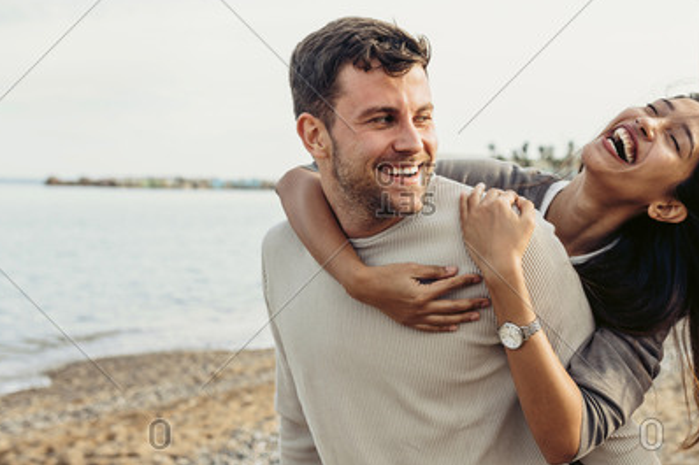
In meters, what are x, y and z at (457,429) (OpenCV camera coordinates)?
(0.23, 0.43, 1.69)

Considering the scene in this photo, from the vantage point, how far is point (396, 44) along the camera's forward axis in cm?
175

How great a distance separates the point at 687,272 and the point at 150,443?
7312mm

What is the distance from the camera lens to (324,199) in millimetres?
2054

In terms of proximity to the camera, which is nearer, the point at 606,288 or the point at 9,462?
the point at 606,288

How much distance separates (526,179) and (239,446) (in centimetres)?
633

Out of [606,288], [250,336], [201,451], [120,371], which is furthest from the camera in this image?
[250,336]

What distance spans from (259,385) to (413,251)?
980 cm

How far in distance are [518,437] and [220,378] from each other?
1059 centimetres

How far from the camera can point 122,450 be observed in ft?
27.4

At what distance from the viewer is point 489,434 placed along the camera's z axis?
1699 mm

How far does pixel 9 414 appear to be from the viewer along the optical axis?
411 inches

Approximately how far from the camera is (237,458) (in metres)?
7.78

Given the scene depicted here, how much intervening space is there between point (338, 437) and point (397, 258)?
42 cm

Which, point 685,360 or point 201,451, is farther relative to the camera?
point 201,451

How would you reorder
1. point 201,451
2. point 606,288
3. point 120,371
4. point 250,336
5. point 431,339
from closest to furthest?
point 431,339, point 606,288, point 201,451, point 120,371, point 250,336

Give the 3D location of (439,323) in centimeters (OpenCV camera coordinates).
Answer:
(19, 19, 166)

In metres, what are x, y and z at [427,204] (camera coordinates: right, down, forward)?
(0.18, -0.07, 1.84)

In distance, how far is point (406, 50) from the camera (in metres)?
1.75

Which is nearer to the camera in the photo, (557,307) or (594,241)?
(557,307)

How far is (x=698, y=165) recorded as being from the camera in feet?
7.12

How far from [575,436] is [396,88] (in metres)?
0.84

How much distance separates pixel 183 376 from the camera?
486 inches
